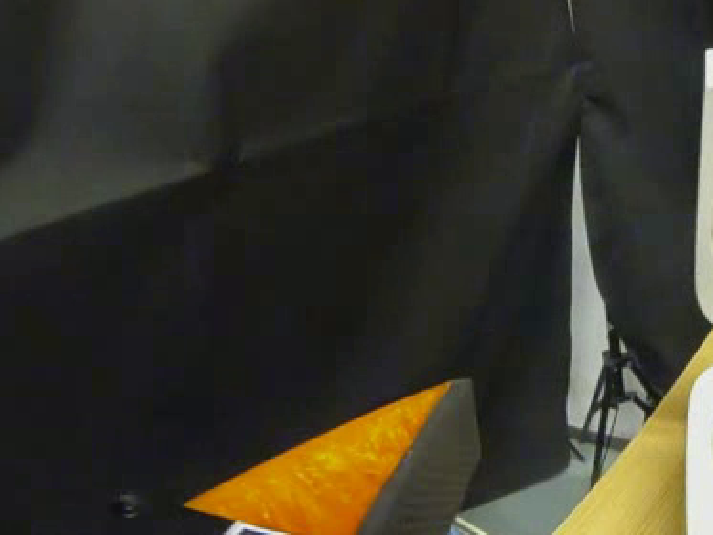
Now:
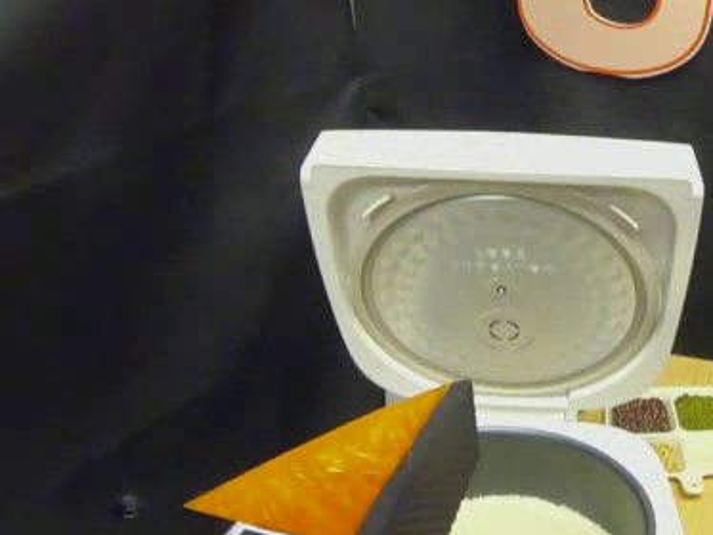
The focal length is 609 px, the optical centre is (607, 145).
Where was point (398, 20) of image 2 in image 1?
[617, 9]
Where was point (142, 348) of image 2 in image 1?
[361, 328]
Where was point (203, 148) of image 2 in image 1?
[441, 121]
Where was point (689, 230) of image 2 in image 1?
out of view
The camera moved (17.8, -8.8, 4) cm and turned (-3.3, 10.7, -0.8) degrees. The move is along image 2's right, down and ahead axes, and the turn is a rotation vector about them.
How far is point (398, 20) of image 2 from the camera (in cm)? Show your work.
Match in image 1: (617, 9)
Lens distortion: too large to triangulate
Depth: about 94.7 cm
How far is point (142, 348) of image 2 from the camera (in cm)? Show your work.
Match in image 1: (361, 328)
Lens distortion: too large to triangulate
Depth: about 58.5 cm
